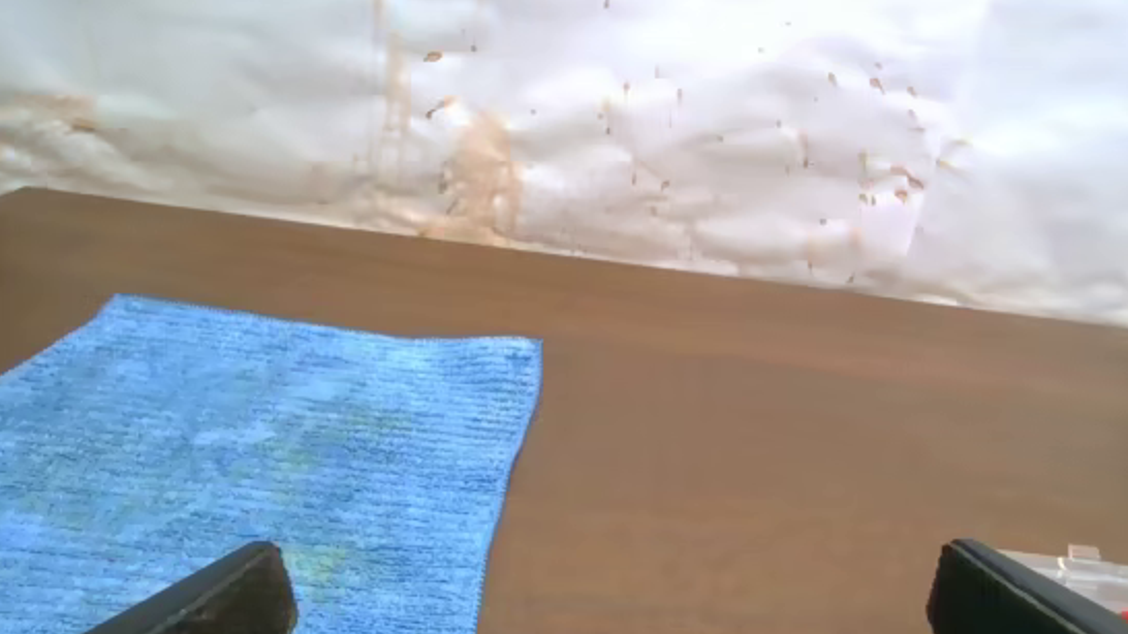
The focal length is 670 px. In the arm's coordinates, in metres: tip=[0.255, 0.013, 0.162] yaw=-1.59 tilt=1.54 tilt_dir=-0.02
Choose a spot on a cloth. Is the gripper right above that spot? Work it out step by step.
Cloth: pixel (203, 430)
Spot straight below the gripper: below the image
Error right in the image ≈ -0.208 m
Error up in the image ≈ 0.210 m
Image right, in the arm's axes = (cos(yaw), sin(yaw)) = (cos(-1.59), sin(-1.59)) = (-0.019, -1.000)
Image up, in the arm's axes = (-sin(yaw), cos(yaw)) = (1.000, -0.019)
Move = error right × image right + error up × image up = -0.208 × (-0.019, -1.000) + 0.210 × (1.000, -0.019) = (0.214, 0.204) m
New position = tip + move = (0.255, 0.013) + (0.214, 0.204) = (0.469, 0.217) m
Length of the move = √(0.214² + 0.204²) = 0.296 m
Lined up (within 0.02 m)? 0.296 ≥ 0.02, so no
